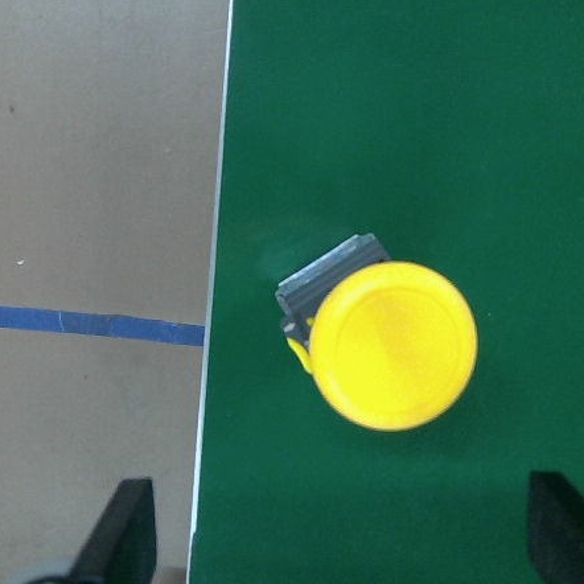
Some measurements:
| depth to the yellow button | 16 cm |
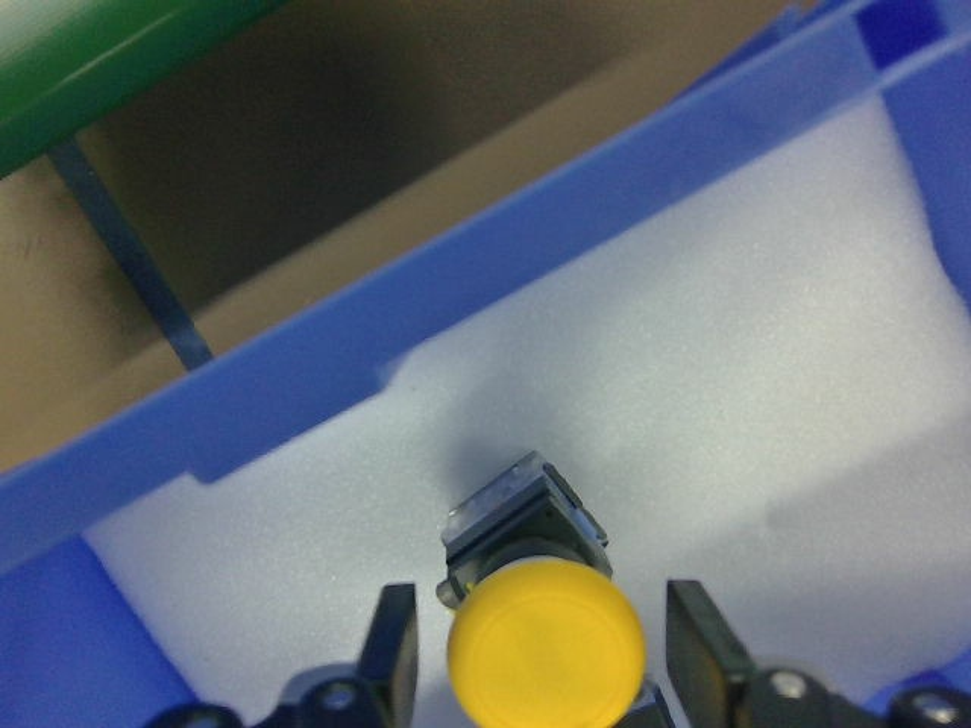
| depth to the yellow button | 12 cm |
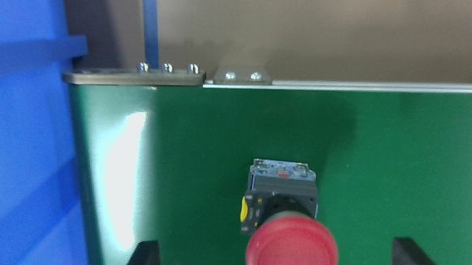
| depth to the yellow button at (244, 204) | 21 cm |
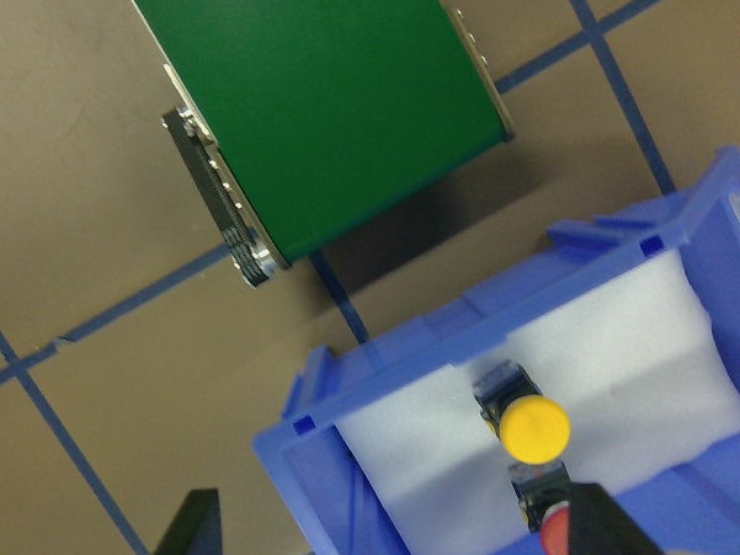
| depth to the yellow button | 31 cm |
